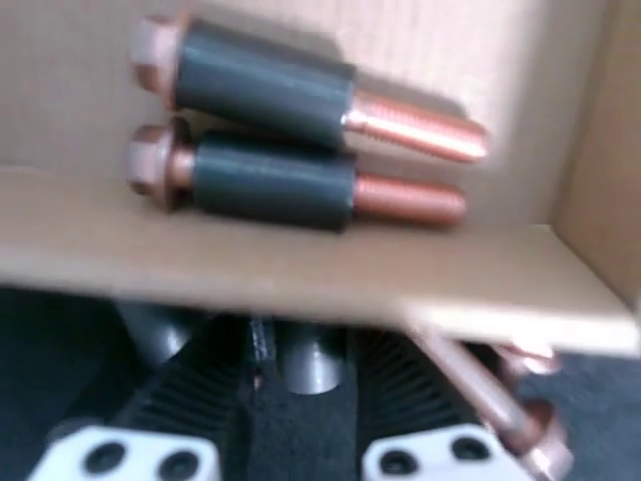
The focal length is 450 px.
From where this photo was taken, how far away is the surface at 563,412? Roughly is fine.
That's 0.15 meters.
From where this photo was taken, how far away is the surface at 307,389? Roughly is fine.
That's 0.12 meters.
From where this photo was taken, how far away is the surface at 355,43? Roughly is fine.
That's 0.11 meters.
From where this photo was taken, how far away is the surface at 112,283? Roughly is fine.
That's 0.09 meters.
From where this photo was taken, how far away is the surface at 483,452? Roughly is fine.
That's 0.08 meters.
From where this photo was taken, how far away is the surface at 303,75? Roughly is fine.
That's 0.10 meters.
